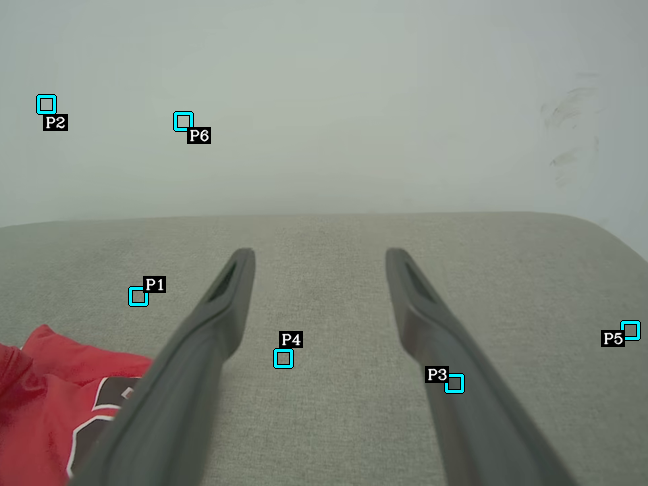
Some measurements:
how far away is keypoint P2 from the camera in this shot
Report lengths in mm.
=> about 650 millimetres
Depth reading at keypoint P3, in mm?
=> about 66 millimetres
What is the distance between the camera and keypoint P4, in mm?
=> about 283 millimetres
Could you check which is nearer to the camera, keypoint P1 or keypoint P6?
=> keypoint P1
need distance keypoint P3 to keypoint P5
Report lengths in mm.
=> about 346 millimetres
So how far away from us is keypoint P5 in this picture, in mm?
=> about 295 millimetres
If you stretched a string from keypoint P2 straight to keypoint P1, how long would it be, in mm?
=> about 585 millimetres
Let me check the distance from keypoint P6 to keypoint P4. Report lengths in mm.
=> about 553 millimetres
